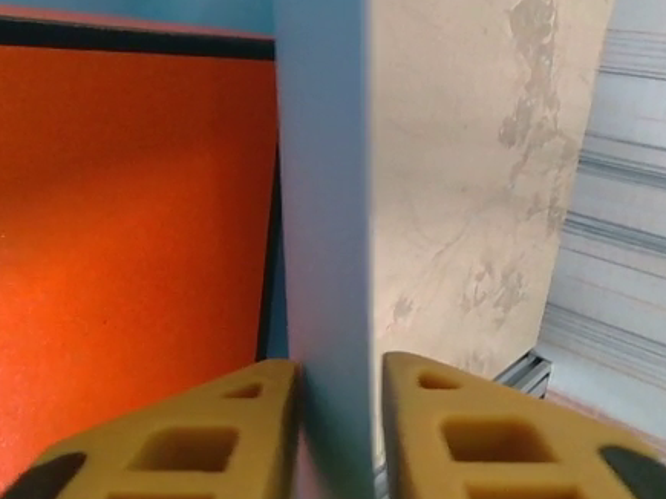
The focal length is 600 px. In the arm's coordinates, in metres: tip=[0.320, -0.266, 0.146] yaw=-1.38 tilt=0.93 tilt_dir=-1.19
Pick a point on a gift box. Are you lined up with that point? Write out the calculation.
Gift box: pixel (46, 259)
Where the gripper would land if lowered straight down: (124, 274)
Offset right in the picture ~ -0.016 m
Offset up in the picture ~ 0.009 m
Picture right, in the arm's axes = (cos(yaw), sin(yaw)) = (cos(-1.38), sin(-1.38)) = (0.190, -0.982)
Picture up, in the arm's axes = (-sin(yaw), cos(yaw)) = (0.982, 0.190)
Move = offset right * picture right + offset up * picture up = -0.016 * (0.190, -0.982) + 0.009 * (0.982, 0.190) = (0.006, 0.017) m
Goal = tip + move = (0.320, -0.266) + (0.006, 0.017) = (0.326, -0.249) m
Length of the move = sqrt(0.006**2 + 0.017**2) = 0.018 m
Lined up (within 0.02 m)? 0.018 < 0.02, so yes
